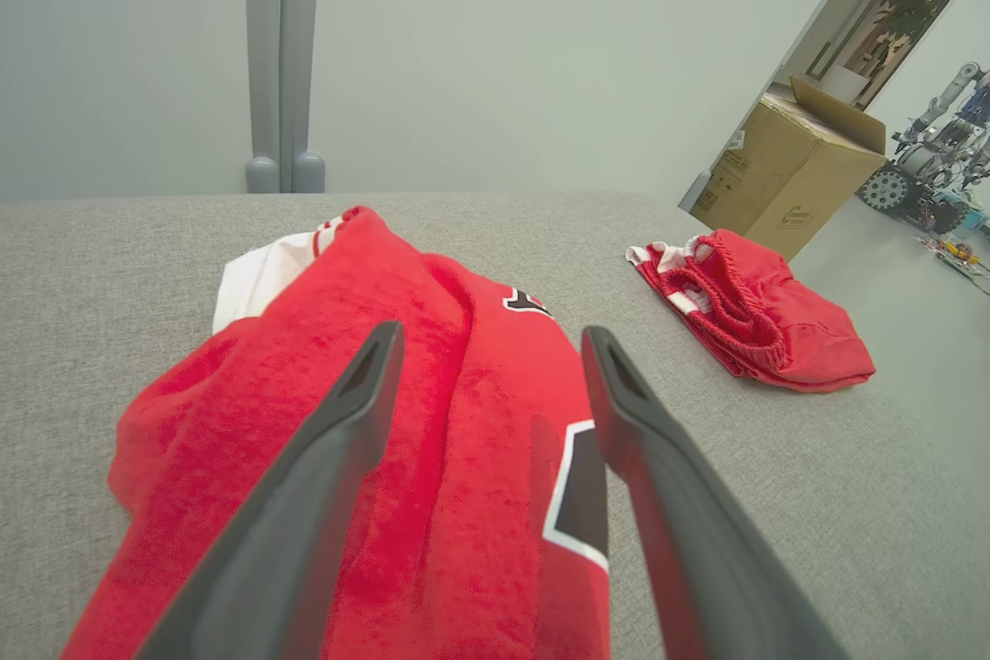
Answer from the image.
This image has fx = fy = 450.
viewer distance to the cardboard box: 0.905 meters
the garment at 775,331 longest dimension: 0.138 meters
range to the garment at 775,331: 0.259 meters
